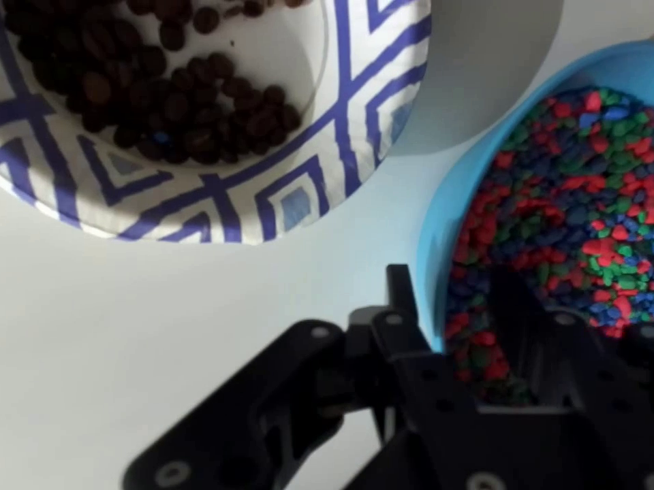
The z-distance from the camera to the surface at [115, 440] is 20 centimeters.
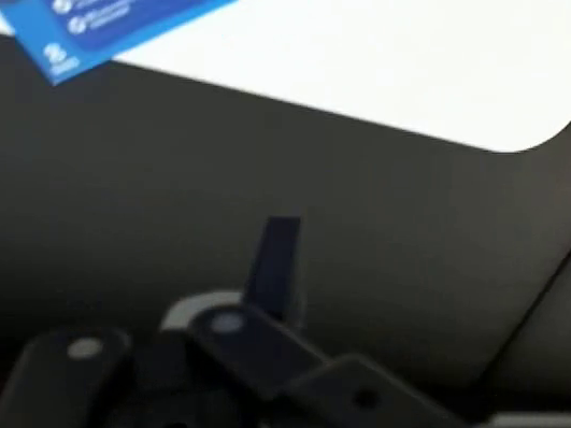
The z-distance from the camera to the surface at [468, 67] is 48 centimeters.
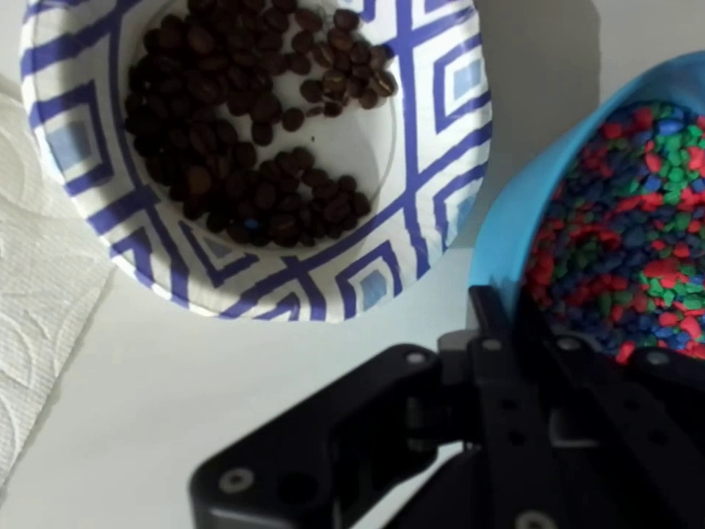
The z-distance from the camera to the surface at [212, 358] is 21 centimeters.
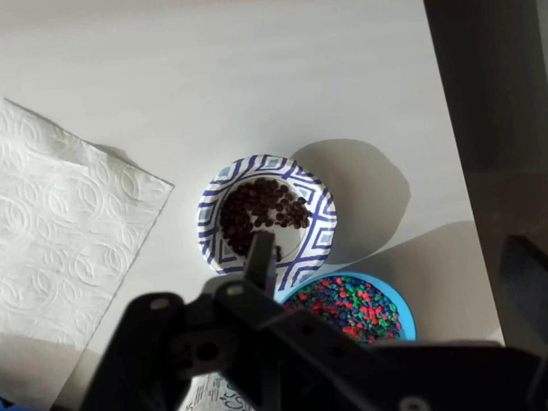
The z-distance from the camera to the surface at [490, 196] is 141 centimeters.
